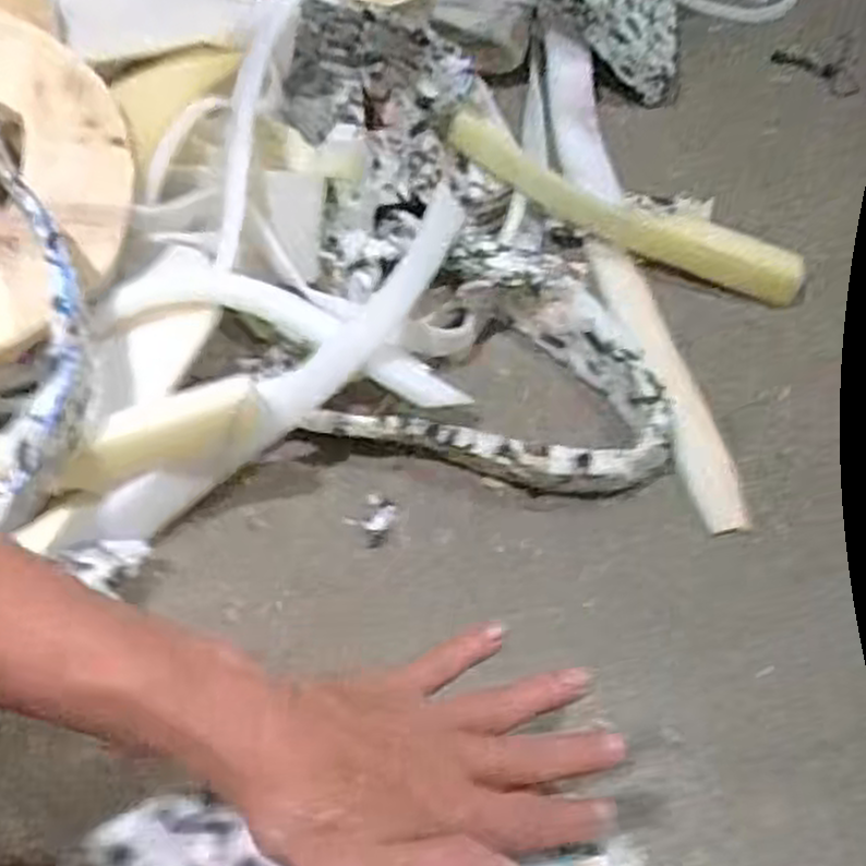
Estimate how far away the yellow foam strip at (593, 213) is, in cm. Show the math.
Endpoints: (446, 137), (800, 290)
Physical size ≈ 32.3 cm
Apparent size = √((800 − 446)² + (290 − 137)²) = 386 px
Focal length ≈ 870 px
Depth = focal length × physical size ÷ apparent size = 870 × 32.3 ÷ 386 = 72.8 cm
